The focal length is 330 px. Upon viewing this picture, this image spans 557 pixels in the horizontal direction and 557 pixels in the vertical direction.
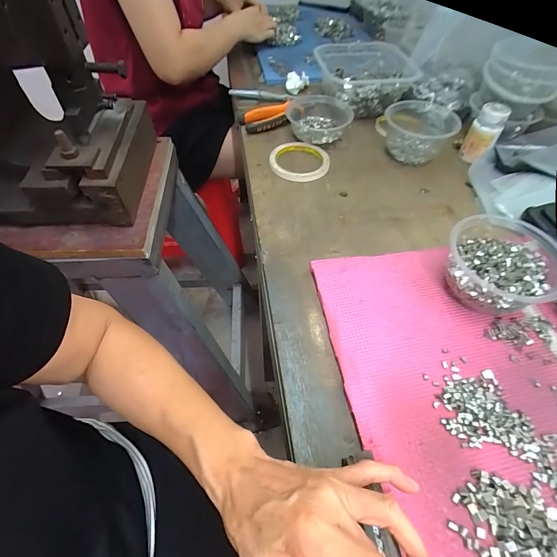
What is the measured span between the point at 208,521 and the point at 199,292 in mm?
878

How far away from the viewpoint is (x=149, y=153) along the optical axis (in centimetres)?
62.1

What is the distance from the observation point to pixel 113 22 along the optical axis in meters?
0.68

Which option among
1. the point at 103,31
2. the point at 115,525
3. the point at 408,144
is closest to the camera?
the point at 115,525

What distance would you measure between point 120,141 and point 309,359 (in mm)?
426

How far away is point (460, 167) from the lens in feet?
1.79

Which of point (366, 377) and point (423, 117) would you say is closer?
point (366, 377)

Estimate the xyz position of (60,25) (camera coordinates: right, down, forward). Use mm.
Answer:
(-248, -287, 375)

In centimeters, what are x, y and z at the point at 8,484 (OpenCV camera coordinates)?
(-15.8, 12.0, 19.2)

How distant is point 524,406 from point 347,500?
204 millimetres

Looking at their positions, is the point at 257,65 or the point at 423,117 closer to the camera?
the point at 423,117

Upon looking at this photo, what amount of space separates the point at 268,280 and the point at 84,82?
0.36 meters

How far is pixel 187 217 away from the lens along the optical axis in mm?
776

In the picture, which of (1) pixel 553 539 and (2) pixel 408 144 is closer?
(1) pixel 553 539

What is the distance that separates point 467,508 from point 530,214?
38.0 centimetres

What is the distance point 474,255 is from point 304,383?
236mm

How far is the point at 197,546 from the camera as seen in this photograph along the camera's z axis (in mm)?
386

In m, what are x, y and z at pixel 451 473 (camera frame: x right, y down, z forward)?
(0.144, 0.162, 0.274)

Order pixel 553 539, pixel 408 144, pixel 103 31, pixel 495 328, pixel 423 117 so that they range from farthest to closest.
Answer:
pixel 103 31 > pixel 423 117 > pixel 408 144 > pixel 495 328 > pixel 553 539

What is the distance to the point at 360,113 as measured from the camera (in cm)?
63.0

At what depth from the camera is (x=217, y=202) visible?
1304mm

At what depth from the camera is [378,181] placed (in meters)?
0.54

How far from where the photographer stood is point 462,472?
0.28 m
